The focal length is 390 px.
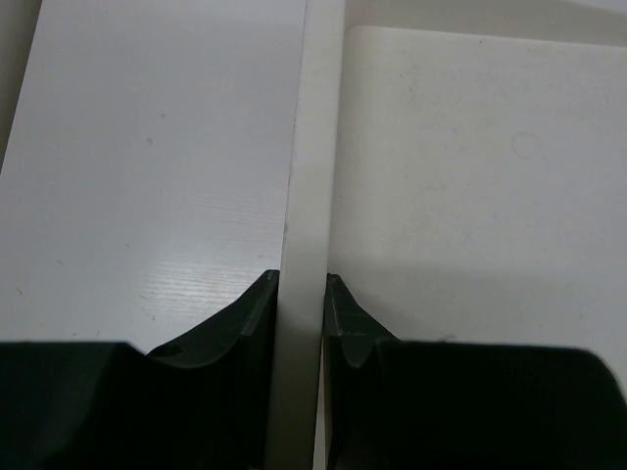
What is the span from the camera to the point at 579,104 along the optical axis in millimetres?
177

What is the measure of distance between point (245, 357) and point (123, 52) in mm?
483

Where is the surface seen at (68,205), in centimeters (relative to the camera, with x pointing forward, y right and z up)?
(40.8, -26.2, 3.6)

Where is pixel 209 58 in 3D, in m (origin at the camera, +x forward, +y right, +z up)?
(0.441, -0.120, 0.208)

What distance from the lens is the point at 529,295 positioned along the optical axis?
0.528 ft

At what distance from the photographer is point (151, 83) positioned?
1.426 feet

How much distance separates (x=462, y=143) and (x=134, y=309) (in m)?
0.35

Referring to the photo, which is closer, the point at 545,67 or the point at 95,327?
the point at 545,67

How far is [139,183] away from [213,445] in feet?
1.31

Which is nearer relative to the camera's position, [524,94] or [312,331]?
[312,331]

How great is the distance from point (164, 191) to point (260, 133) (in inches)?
4.78

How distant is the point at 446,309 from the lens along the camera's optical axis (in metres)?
0.16

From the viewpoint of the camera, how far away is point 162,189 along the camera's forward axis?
41.3 centimetres

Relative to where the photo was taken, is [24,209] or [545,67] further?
[24,209]

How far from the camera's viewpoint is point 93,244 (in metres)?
0.40

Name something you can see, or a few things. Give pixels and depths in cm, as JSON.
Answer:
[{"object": "thin white wall", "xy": [312, 147], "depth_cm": 13.3}]

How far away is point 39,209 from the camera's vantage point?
40.6cm

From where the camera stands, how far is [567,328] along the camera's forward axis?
15.9 cm
